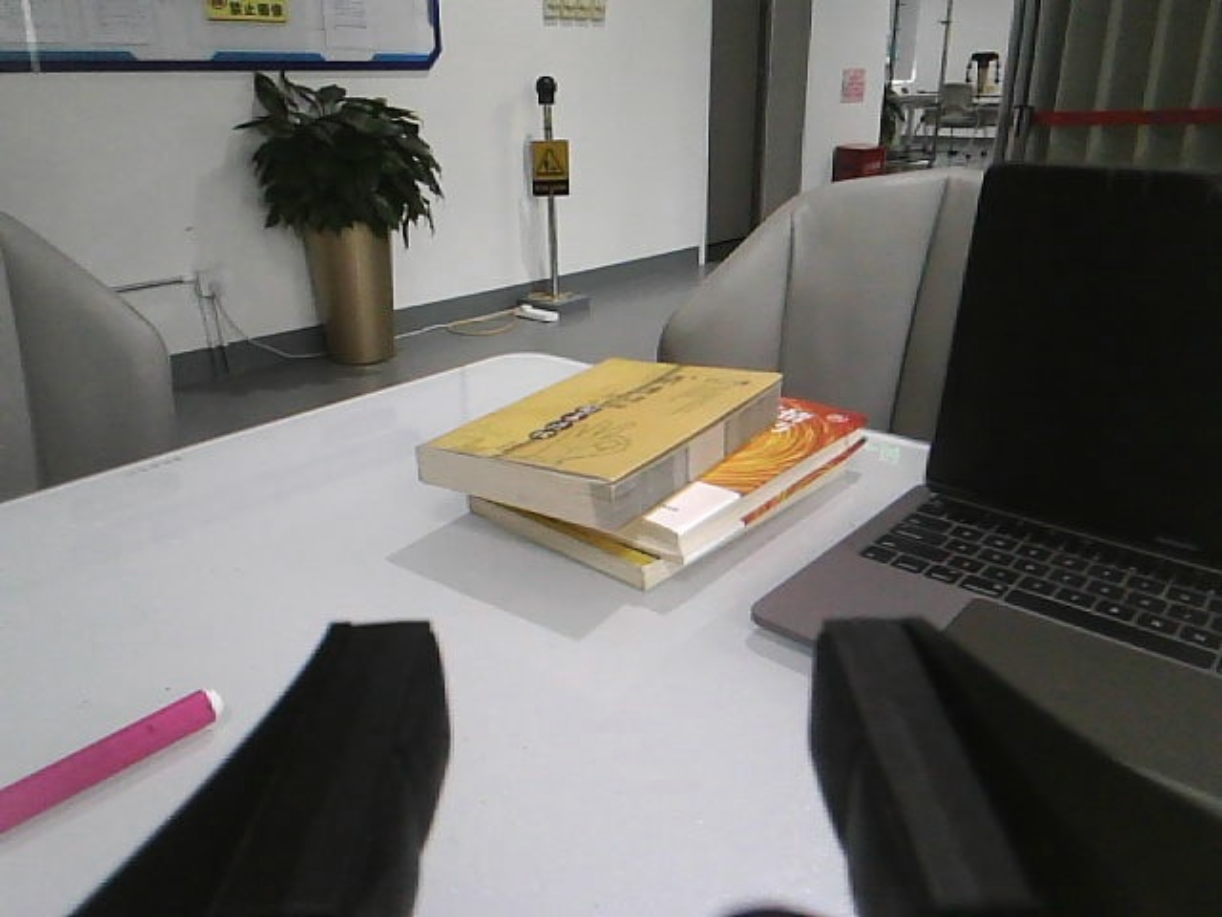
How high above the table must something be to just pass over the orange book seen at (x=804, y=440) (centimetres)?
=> It reaches 4.1 cm.
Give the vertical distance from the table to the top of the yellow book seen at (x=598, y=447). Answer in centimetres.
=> Its top is 7.2 cm up.
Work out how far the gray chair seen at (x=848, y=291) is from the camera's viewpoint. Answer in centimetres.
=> Looks like 102.6 cm.
